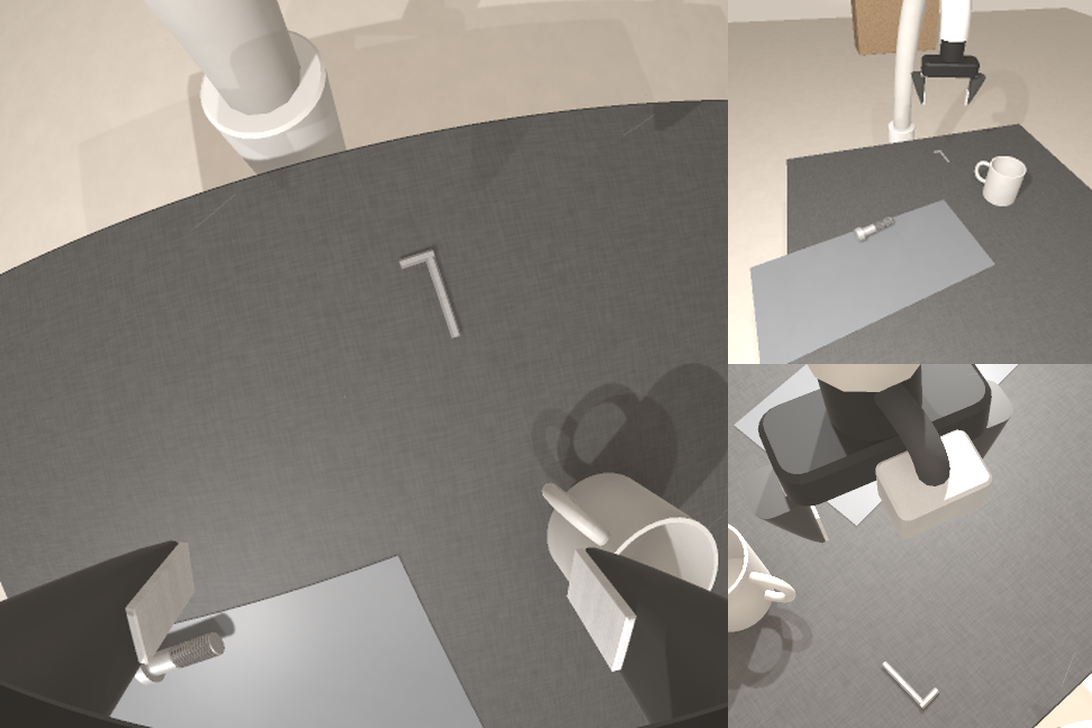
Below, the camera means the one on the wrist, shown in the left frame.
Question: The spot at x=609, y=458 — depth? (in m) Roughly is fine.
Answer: 0.33 m.

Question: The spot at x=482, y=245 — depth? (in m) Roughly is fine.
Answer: 0.32 m.

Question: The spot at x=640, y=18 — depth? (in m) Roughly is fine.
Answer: 0.85 m.

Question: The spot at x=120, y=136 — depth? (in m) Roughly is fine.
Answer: 0.93 m.

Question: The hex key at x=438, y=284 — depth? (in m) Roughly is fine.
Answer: 0.32 m.

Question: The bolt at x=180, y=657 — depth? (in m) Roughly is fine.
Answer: 0.33 m.

